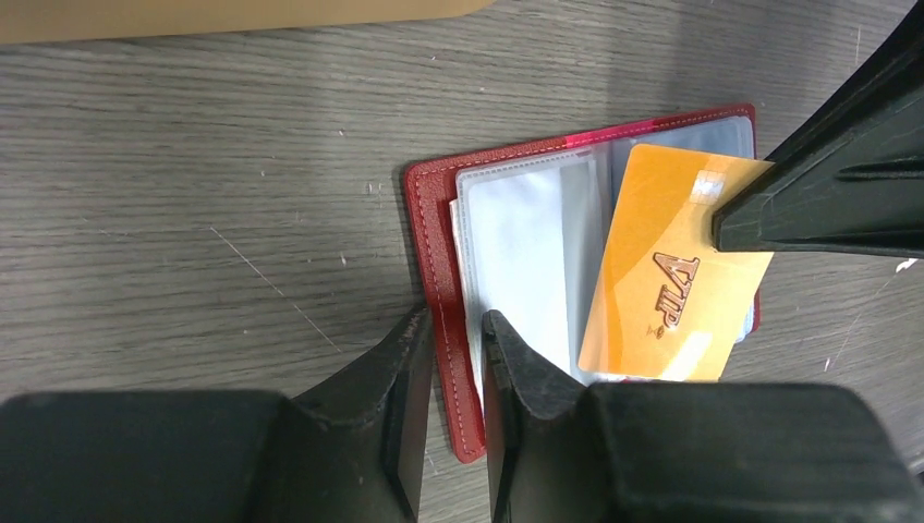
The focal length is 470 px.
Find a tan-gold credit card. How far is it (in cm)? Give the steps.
Pixel: (675, 286)
Opposite edges: (605, 249), (757, 286)
Apparent span = √((757 − 605)² + (286 − 249)²) = 156 px
True span ≈ 5.3 cm
Depth = focal length × true span / apparent span = 470 × 5.3 / 156 = 16.0 cm
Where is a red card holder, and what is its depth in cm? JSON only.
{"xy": [428, 177], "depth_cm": 14.1}
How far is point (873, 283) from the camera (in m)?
0.275
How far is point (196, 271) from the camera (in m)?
0.121
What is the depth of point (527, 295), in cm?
16.0
